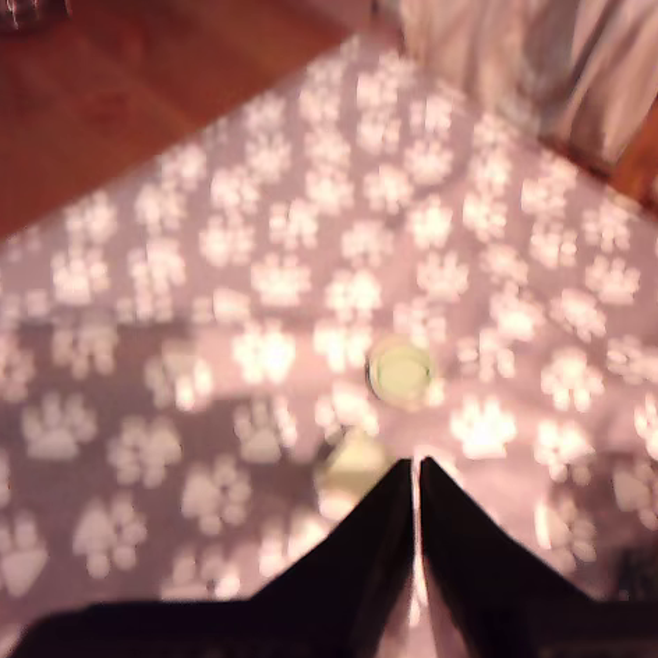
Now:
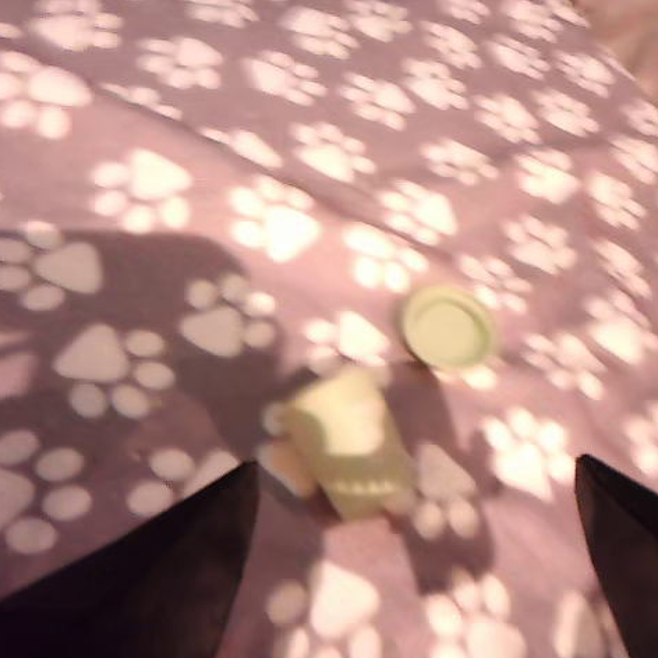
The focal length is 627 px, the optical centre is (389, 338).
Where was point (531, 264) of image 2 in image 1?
[441, 300]
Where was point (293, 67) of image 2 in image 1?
[227, 223]
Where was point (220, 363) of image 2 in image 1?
[274, 465]
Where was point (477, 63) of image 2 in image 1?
[348, 149]
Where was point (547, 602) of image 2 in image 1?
[524, 518]
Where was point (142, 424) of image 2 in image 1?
[247, 524]
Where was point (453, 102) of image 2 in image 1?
[344, 191]
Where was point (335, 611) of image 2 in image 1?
hidden
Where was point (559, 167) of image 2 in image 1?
[435, 209]
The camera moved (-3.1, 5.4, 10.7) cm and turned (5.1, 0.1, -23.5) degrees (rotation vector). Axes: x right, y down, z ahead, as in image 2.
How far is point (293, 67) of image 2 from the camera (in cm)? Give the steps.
Same point in image 1: (227, 223)
Lens distortion: small
With the camera's turn undone = (227, 223) rotated by (-5.1, -0.1, 23.5) degrees = (276, 224)
Shift in y = 224 - 67 = 157 px
Pixels from centre = 224 - 338 = -114 px
Depth = (focal length × move down - pixels from centre × move ahead) / shift = (627 × 5.4 - (-114) × 10.7) / 157 = (3385.8 - (-1219.8)) / 157 = 4605.6 / 157 = 29.3 cm
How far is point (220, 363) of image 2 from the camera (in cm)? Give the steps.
Same point in image 1: (274, 465)
Lens distortion: small
With the camera's turn undone = (274, 465) rotated by (-5.1, -0.1, 23.5) degrees = (217, 464)
Shift in y = 464 - 363 = 101 px
Pixels from centre = 464 - 338 = 126 px
Depth = (focal length × move down - pixels from centre × move ahead) / shift = (627 × 5.4 - 126 × 10.7) / 101 = (3385.8 - 1348.2) / 101 = 2037.6 / 101 = 20.2 cm
